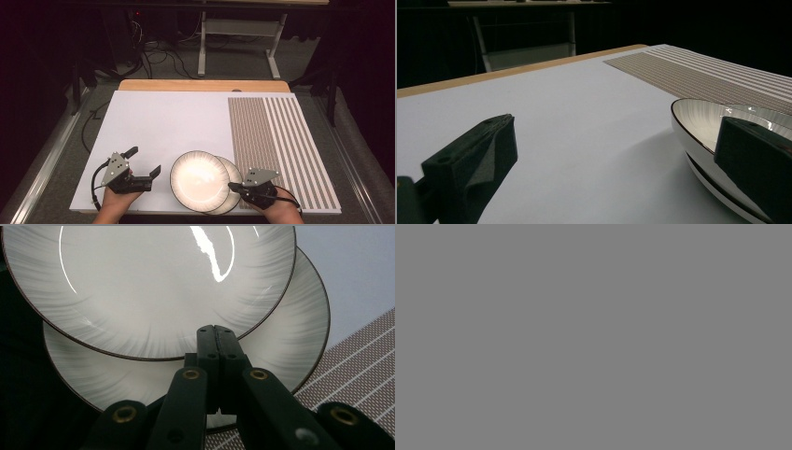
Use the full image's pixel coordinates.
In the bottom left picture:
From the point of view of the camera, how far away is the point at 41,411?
0.186 meters

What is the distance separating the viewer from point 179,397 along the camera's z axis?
6.0 cm

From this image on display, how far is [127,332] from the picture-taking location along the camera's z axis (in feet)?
0.477

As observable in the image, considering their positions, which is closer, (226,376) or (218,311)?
(226,376)

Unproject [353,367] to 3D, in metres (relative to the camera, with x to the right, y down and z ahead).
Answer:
(0.114, 0.021, 0.146)

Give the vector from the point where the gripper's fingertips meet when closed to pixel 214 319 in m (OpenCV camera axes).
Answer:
(0.004, -0.020, 0.040)

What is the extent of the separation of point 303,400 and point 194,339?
8.4cm

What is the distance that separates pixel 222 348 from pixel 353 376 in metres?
0.118

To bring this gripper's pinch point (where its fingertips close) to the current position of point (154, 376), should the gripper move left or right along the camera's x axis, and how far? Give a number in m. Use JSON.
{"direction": "left", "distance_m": 0.036}

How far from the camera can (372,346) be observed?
154 mm

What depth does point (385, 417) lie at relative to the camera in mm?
129

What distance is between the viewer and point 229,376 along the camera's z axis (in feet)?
0.255

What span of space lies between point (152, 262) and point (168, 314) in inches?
1.75

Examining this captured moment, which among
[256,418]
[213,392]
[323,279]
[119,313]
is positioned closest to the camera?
[256,418]

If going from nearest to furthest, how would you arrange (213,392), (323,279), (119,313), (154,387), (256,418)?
(256,418)
(213,392)
(154,387)
(119,313)
(323,279)

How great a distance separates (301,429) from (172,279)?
5.57 inches

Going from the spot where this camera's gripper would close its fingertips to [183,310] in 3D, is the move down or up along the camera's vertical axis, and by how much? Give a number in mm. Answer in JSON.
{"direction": "up", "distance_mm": 28}

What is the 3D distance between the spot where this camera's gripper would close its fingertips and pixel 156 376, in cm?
4.1

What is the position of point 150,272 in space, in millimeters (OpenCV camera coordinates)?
(-37, -52, 162)

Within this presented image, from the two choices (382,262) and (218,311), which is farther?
(382,262)

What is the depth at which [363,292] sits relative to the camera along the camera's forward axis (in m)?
0.181

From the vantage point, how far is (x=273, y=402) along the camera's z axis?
0.189ft

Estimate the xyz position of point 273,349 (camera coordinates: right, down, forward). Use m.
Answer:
(0.046, 0.007, 0.121)

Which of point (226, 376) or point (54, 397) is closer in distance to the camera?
point (226, 376)

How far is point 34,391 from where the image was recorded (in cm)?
19.1

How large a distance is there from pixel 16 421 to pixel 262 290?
235 mm
